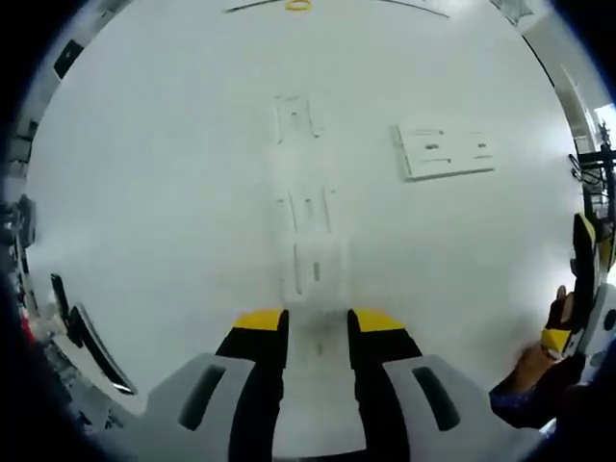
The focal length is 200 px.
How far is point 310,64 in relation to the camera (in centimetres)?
12.4

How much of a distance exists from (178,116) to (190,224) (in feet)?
0.31

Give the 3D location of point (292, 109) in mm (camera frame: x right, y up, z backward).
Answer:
(-17, 85, -126)

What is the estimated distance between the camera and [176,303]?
129 millimetres

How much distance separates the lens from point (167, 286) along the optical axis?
12.9 cm

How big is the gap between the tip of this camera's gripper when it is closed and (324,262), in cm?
3.2

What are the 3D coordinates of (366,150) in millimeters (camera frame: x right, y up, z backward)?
(34, 53, -127)

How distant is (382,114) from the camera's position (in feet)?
0.41

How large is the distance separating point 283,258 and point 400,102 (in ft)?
0.48

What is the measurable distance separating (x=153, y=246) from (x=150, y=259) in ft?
0.04

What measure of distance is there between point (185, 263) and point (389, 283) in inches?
5.82

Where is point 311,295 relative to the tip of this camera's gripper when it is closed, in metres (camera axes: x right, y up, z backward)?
(-0.001, 0.007, -0.008)

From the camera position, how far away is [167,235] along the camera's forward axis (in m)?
0.13

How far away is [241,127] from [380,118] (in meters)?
0.10

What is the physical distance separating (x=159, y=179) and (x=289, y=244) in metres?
0.12

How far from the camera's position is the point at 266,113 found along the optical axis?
0.411ft

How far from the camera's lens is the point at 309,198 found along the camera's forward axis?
0.13 meters

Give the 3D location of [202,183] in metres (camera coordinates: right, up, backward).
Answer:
(-0.081, 0.033, -0.127)

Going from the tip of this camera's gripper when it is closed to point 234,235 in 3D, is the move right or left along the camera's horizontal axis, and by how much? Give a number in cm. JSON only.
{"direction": "left", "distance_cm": 5.2}

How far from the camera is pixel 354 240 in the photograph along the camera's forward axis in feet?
0.42

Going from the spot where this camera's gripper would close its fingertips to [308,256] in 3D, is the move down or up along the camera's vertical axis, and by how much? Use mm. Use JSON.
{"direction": "up", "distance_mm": 33}

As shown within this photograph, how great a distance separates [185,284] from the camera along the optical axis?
0.13 m
